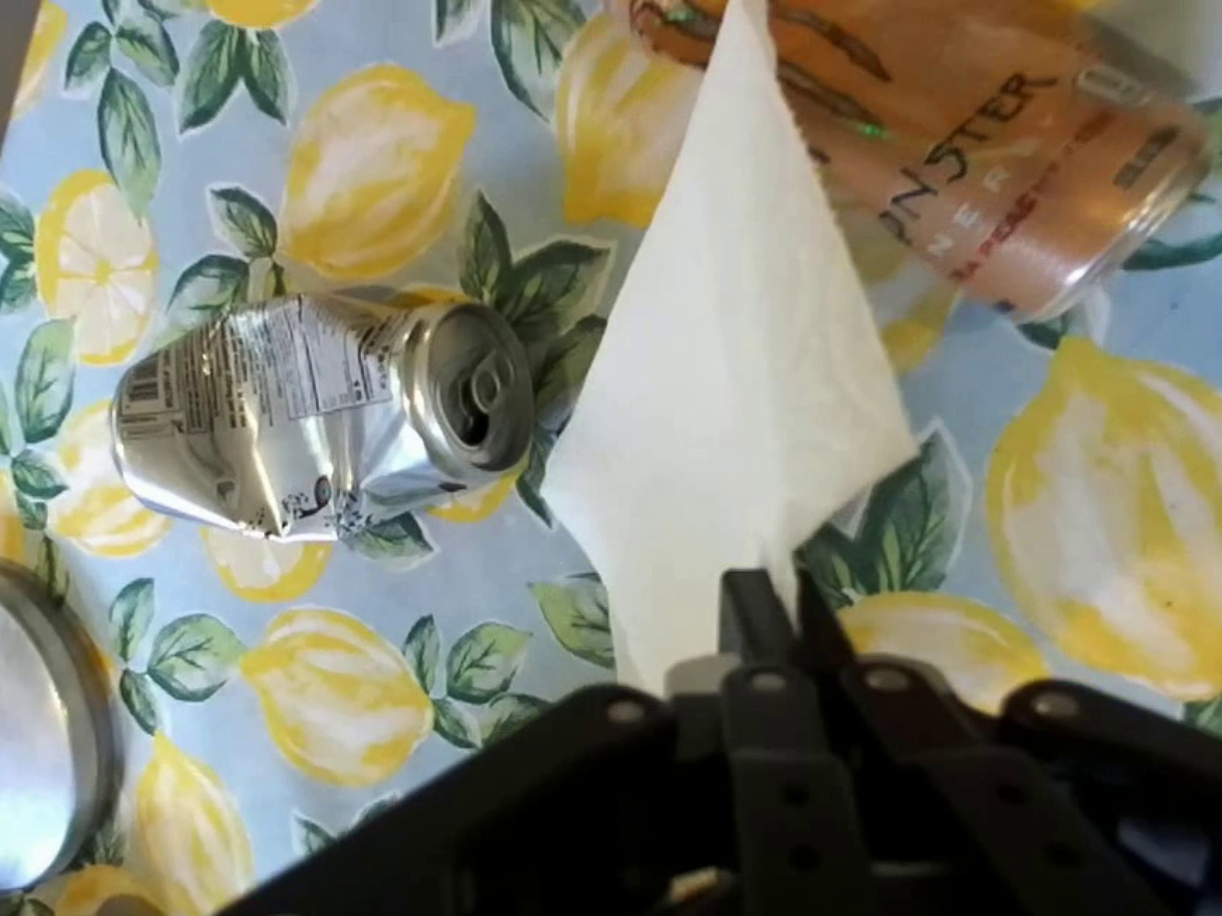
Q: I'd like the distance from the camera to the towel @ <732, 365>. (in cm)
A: 17.6 centimeters
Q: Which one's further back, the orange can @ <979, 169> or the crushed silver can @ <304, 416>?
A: The crushed silver can
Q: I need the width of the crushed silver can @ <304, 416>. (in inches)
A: 3.3 inches
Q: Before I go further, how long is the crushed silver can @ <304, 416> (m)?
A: 0.151 meters
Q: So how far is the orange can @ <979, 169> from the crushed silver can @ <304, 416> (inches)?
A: 8.8 inches
